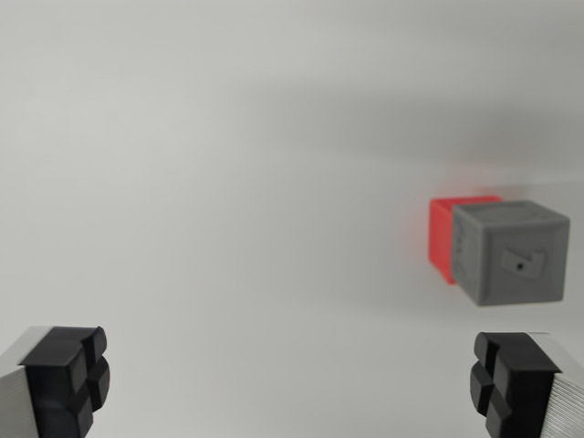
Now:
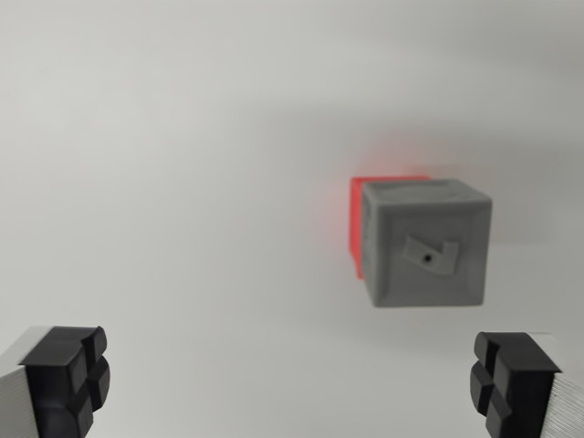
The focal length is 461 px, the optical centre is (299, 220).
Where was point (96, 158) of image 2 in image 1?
[220, 193]
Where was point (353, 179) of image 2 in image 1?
[434, 200]
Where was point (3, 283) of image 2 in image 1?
[139, 300]
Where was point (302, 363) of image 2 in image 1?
[389, 357]
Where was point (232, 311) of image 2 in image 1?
[330, 315]
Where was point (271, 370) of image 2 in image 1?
[363, 364]
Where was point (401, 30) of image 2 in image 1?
[472, 79]
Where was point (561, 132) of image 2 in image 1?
out of view
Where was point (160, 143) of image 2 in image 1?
[273, 179]
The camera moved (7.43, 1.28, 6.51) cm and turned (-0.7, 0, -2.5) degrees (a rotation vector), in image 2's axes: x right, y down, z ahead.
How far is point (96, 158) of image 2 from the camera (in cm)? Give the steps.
In image 1: (220, 193)
Lens distortion: small
With the camera's turn undone = (220, 193) rotated by (0.7, 0, 2.5) degrees = (221, 184)
Disparity in x = 221 - 96 = 125 px
Pixels from centre = 221 - 299 = -78 px
Depth = (focal length * move right - pixels from centre * move ahead) / disparity = (461 * 7.43 - (-78) * 6.51) / 125 = (3425.23 - (-507.78)) / 125 = 3933.01 / 125 = 31.5 cm
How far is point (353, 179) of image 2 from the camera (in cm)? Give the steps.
In image 1: (434, 200)
Lens distortion: small
With the camera's turn undone = (434, 200) rotated by (0.7, 0, 2.5) degrees = (435, 200)
Disparity in x = 435 - 353 = 82 px
Pixels from centre = 435 - 299 = 136 px
Depth = (focal length * move right - pixels from centre * move ahead) / disparity = (461 * 7.43 - 136 * 6.51) / 82 = (3425.23 - 885.36) / 82 = 2539.87 / 82 = 31.0 cm
